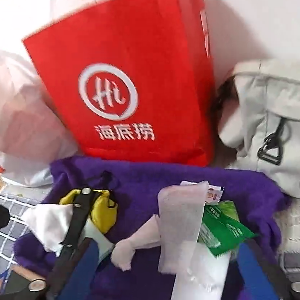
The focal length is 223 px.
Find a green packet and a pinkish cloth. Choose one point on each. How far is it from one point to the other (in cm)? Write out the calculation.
Green packet: pixel (221, 229), depth ≈ 22.4 cm
Pinkish cloth: pixel (131, 248), depth ≈ 26.8 cm
Offset across the image ≈ 10.7 cm
Depth offset = 26.8 - 22.4 = 4.4 cm
Distance = sqrt(offset across the image^2 + depth offset^2) = sqrt(10.7^2 + 4.4^2) = 11.6 cm
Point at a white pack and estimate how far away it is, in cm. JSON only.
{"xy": [200, 290], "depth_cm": 19.6}
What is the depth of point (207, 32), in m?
0.25
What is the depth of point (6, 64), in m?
0.25
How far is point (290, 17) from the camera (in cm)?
21.4
